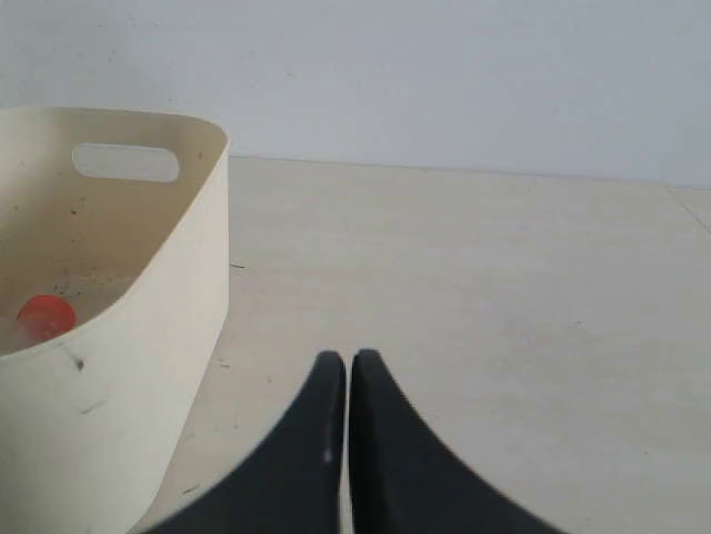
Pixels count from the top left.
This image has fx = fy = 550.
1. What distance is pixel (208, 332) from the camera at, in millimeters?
366 millimeters
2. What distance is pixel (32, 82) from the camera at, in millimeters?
655 millimeters
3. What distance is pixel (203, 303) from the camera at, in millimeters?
344 millimeters
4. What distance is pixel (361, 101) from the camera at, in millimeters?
641 millimeters
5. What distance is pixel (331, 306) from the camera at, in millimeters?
442 millimeters
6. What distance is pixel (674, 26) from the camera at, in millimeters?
576 millimeters
